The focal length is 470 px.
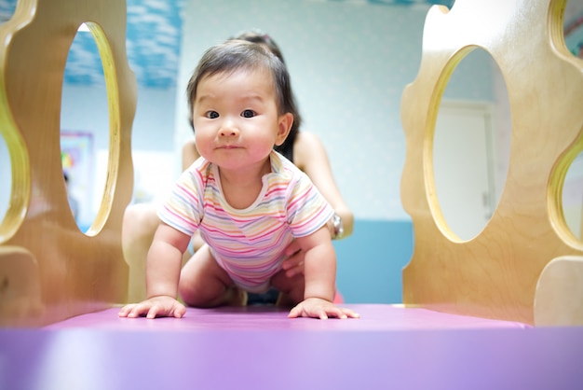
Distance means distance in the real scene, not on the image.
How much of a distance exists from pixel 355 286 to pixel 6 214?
95.4 inches

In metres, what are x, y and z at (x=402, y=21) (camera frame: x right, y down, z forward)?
(0.76, -1.18, 3.22)

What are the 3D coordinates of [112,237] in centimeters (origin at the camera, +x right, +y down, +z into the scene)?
(-31, 7, 81)

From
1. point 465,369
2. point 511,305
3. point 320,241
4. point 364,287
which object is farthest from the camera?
point 364,287

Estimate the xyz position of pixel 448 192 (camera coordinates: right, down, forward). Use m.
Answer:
(1.08, -0.02, 3.25)

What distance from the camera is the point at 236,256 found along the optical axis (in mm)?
894

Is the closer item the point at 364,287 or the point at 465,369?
the point at 465,369

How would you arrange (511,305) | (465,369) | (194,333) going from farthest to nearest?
(511,305), (194,333), (465,369)

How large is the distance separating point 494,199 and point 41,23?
3.30m

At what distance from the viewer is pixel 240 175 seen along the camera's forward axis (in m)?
0.83

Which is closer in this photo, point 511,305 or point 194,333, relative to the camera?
point 194,333

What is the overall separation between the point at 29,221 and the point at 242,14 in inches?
114

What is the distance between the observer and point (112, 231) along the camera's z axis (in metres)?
0.81

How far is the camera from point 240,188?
834 mm

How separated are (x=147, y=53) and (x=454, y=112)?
9.23ft

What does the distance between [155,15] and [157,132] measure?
75.6 inches

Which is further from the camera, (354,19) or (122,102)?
(354,19)

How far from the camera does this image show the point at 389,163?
10.2 feet

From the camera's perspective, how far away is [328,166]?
132 cm

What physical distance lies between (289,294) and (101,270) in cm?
41

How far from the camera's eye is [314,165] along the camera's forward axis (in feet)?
4.25

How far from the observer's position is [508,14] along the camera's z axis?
2.16 ft

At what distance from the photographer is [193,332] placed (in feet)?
1.36
